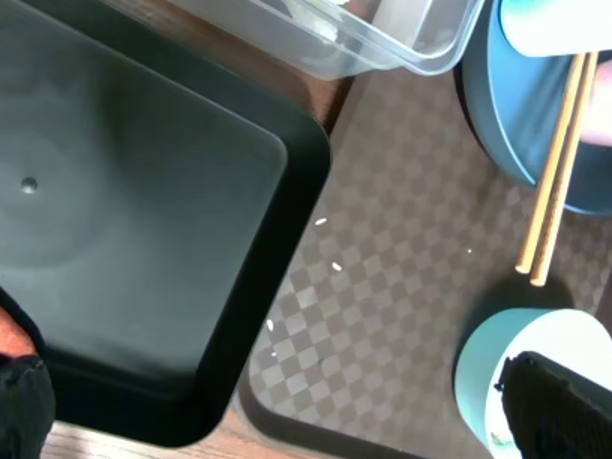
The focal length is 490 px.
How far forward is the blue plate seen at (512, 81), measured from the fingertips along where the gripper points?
about 28.1 centimetres
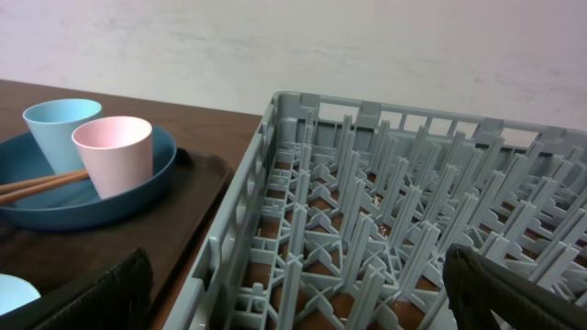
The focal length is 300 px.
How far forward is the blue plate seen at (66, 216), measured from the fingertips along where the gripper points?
about 15.7 centimetres
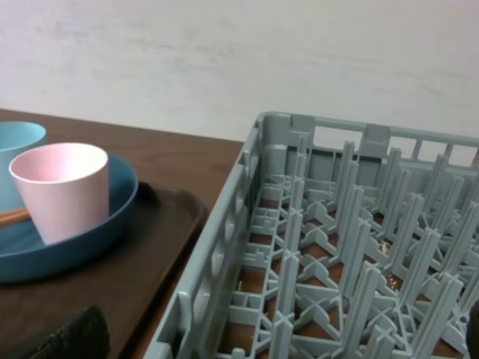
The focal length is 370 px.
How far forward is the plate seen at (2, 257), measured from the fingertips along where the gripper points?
about 15.3 centimetres
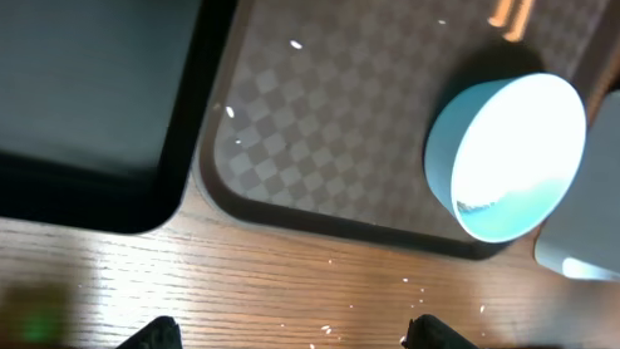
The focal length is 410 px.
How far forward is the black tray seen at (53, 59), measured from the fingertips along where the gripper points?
about 13.8 centimetres
